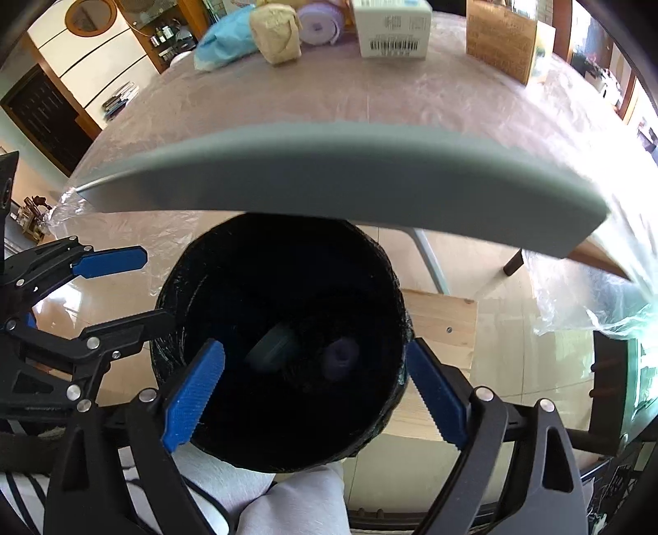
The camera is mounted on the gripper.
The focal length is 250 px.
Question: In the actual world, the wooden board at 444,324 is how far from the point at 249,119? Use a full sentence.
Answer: The real-world distance between the wooden board at 444,324 and the point at 249,119 is approximately 39.2 centimetres.

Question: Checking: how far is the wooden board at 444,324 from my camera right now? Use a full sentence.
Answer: Seen from the camera, the wooden board at 444,324 lies at a depth of 37.5 centimetres.

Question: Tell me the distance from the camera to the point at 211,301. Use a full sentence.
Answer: The point at 211,301 sits 25.3 centimetres from the camera.

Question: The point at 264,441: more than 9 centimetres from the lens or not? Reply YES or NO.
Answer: YES.

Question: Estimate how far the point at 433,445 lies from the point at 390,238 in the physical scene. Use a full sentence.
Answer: The point at 390,238 and the point at 433,445 sit about 77.3 centimetres from each other.

